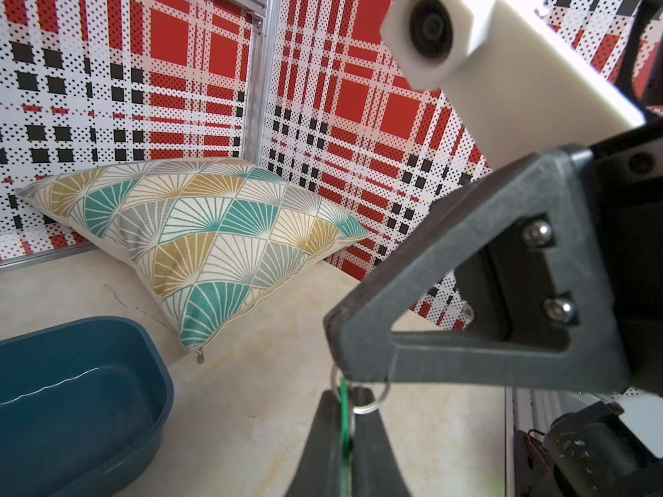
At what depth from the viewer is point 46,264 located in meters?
0.46

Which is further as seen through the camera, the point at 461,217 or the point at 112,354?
the point at 112,354

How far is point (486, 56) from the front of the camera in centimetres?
9.5

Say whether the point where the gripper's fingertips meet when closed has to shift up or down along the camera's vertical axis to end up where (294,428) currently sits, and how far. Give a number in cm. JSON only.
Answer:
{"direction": "down", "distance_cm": 15.0}

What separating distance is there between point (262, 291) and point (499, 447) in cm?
38.1

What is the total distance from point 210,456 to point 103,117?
540mm

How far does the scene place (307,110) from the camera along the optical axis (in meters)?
0.67

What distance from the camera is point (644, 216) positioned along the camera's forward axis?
0.229ft

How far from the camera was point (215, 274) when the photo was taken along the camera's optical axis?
13.48 inches

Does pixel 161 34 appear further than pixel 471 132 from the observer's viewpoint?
Yes

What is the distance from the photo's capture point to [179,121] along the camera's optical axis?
2.004ft

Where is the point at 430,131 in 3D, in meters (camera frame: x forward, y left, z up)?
(0.549, -0.200, 0.219)

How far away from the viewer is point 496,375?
0.08 meters

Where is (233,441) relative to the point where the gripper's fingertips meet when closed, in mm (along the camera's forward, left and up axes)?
(214, 110, -146)

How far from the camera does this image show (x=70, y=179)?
0.45m

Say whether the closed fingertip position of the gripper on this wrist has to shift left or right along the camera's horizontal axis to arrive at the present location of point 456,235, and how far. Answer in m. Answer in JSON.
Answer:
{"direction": "right", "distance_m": 0.029}

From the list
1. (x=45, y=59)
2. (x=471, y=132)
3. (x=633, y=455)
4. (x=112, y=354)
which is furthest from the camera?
(x=45, y=59)

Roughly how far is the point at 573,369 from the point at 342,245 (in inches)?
20.93

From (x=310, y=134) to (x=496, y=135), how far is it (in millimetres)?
625

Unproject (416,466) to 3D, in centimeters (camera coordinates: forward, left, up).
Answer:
(32.8, -10.1, -24.2)

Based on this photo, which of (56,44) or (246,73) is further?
(246,73)

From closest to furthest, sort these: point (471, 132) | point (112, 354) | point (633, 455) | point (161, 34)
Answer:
point (471, 132) → point (633, 455) → point (112, 354) → point (161, 34)

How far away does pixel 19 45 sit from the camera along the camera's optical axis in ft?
1.30

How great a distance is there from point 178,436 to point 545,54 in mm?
398

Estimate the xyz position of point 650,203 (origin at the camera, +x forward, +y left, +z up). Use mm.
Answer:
(69, -84, 11)

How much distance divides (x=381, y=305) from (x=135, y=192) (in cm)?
44.6

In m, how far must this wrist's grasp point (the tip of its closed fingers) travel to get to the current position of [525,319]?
0.07
